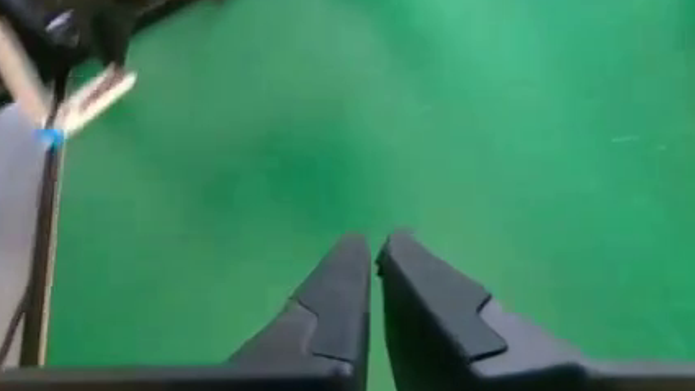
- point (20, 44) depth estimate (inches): 21.3
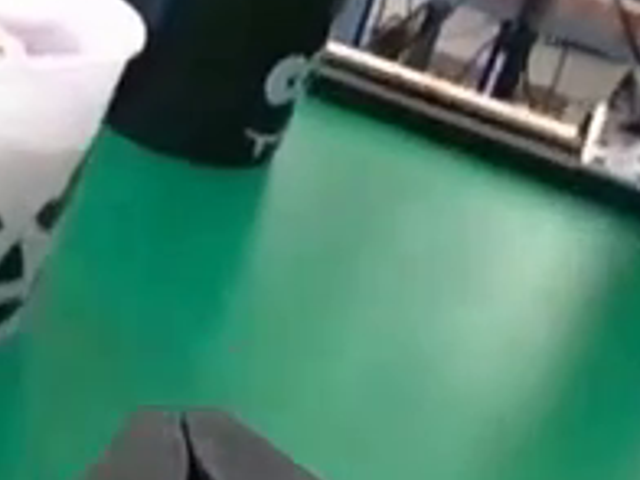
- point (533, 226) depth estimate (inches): 26.1
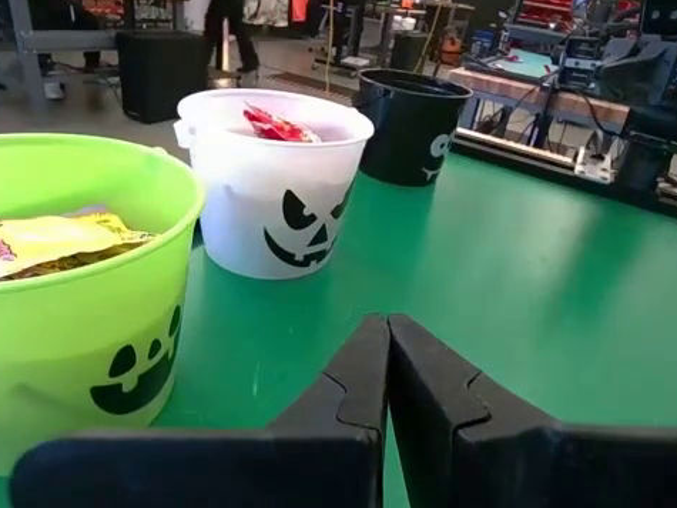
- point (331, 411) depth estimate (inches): 2.4
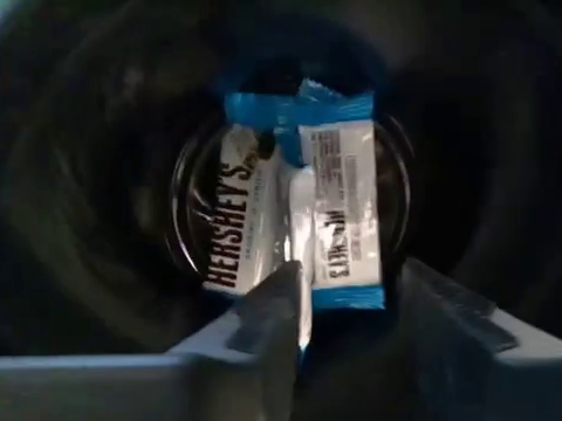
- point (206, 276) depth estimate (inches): 6.5
